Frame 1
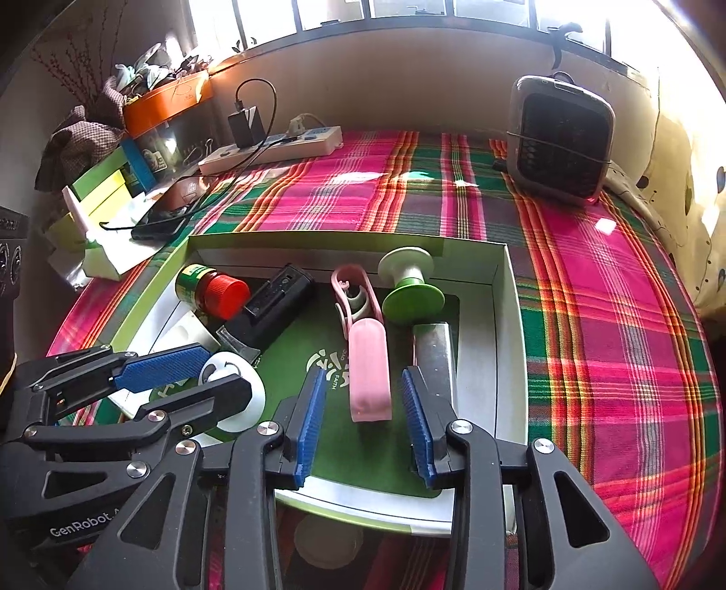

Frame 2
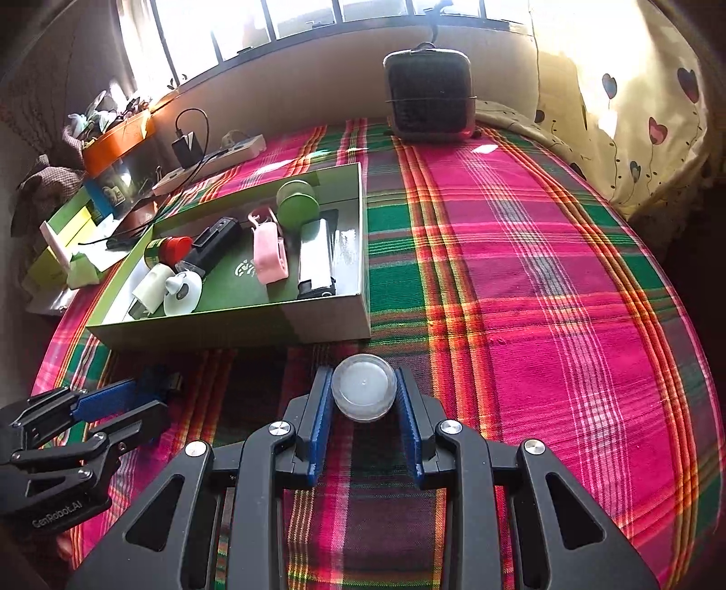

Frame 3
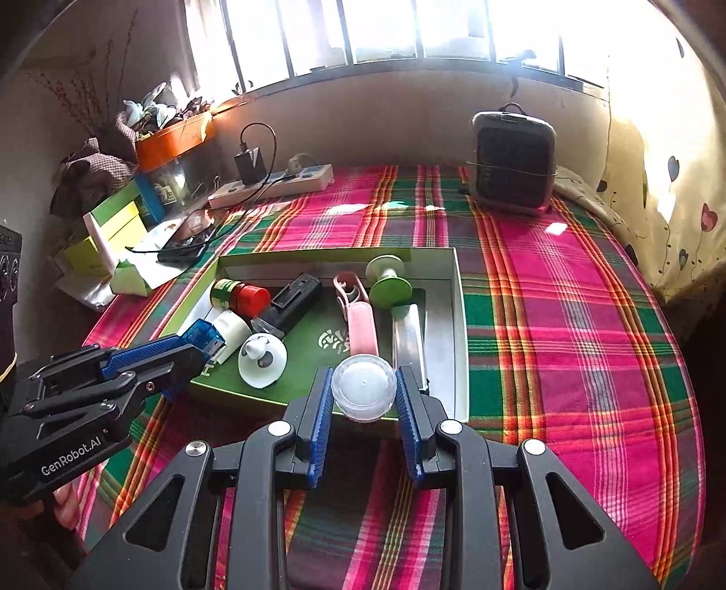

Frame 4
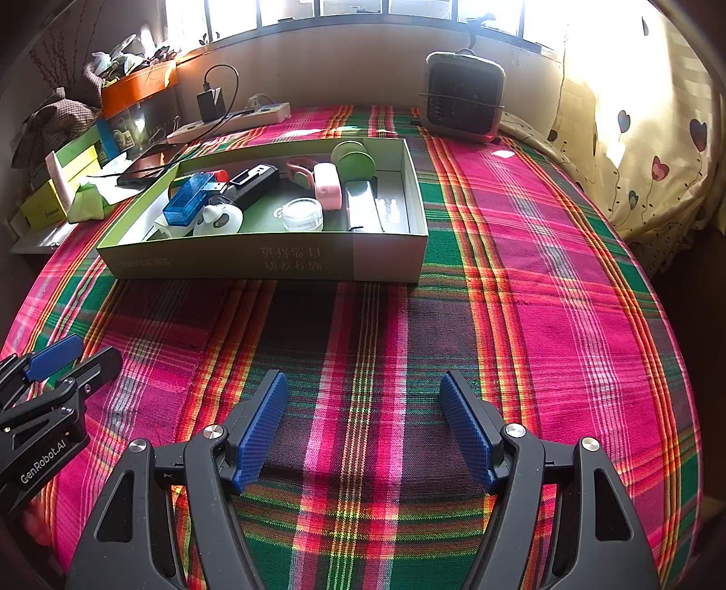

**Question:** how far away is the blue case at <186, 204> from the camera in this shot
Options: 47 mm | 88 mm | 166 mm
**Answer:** 166 mm

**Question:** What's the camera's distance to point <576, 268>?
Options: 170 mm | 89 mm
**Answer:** 170 mm

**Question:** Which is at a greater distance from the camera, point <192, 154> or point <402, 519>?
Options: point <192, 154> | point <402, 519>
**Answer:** point <192, 154>

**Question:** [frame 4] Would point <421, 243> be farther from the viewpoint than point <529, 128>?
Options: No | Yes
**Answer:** No

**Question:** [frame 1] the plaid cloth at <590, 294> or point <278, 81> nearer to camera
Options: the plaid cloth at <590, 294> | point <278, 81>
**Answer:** the plaid cloth at <590, 294>

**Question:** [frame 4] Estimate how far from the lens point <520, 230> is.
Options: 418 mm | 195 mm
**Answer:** 195 mm

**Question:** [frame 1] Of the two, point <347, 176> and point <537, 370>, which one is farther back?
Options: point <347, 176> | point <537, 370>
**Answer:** point <347, 176>

